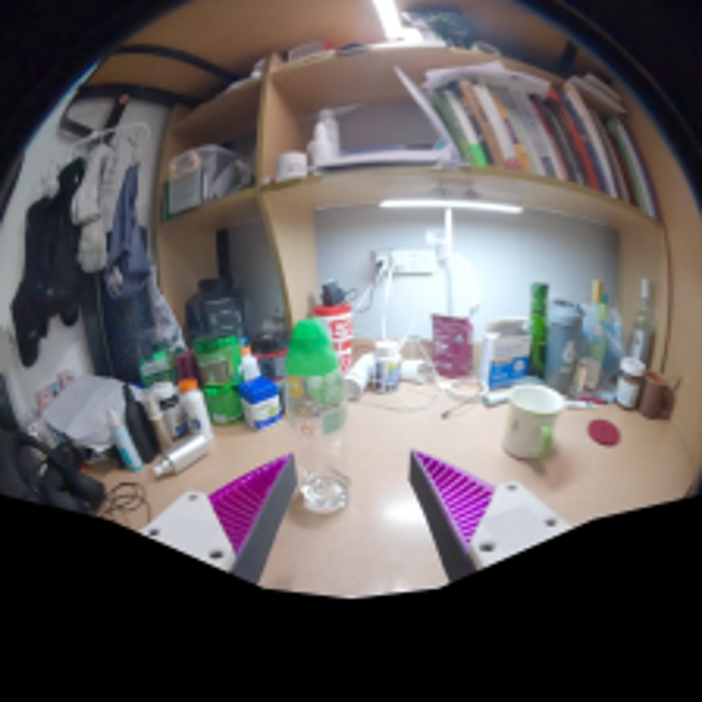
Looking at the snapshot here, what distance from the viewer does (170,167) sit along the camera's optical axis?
1.484ft

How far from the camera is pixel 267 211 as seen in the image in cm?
49.4

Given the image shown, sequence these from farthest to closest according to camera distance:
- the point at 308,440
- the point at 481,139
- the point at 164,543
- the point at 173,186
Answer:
the point at 173,186 > the point at 481,139 > the point at 308,440 > the point at 164,543

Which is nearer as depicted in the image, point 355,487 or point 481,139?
point 355,487

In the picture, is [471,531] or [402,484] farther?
[402,484]

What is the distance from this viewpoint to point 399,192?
0.531 meters

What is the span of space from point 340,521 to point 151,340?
0.560 m

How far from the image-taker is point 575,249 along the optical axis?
0.611m

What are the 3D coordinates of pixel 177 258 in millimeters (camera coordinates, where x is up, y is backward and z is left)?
(267, -650, 510)

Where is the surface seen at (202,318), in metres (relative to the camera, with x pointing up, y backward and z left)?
(0.081, -0.624, 0.381)

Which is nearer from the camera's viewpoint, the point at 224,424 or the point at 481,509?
the point at 481,509

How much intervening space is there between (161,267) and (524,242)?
1.066m

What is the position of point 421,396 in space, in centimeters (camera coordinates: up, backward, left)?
(-10.3, -58.7, -15.5)

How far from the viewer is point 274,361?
594 millimetres

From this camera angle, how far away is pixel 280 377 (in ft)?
1.979

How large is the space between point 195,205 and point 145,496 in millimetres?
622

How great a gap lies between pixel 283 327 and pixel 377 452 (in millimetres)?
412

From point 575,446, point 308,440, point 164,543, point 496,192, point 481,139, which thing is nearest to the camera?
point 164,543

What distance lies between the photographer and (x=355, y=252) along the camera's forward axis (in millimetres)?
816

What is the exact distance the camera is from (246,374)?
1.788ft

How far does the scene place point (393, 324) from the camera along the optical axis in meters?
0.854

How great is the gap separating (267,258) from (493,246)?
722 mm

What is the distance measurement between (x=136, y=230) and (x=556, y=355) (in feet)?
3.211
